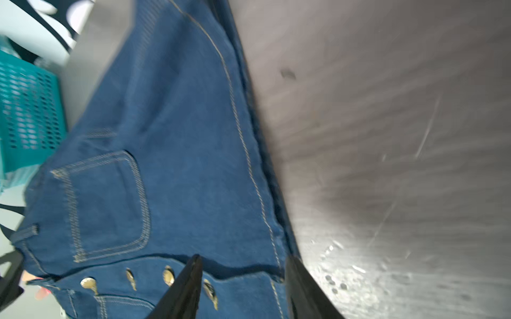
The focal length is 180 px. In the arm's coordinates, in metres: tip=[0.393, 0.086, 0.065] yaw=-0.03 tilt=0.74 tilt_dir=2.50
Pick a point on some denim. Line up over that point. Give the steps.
Denim: pixel (155, 187)
Spot straight below the gripper: (280, 230)
Gap right in the picture ≈ -0.145 m
Gap up in the picture ≈ 0.017 m
Picture right, in the arm's axes = (cos(yaw), sin(yaw)) = (cos(-0.03), sin(-0.03)) = (1.000, -0.030)
Picture up, in the arm's axes = (-sin(yaw), cos(yaw)) = (0.030, 1.000)
Move = gap right × picture right + gap up × picture up = -0.145 × (1.000, -0.030) + 0.017 × (0.030, 1.000) = (-0.144, 0.021) m
Target = tip + move = (0.393, 0.086) + (-0.144, 0.021) = (0.249, 0.107) m
Length of the move = √((-0.144)² + 0.021²) = 0.146 m
Lined up to begin with (within 0.02 m)? 0.146 ≥ 0.02, so no
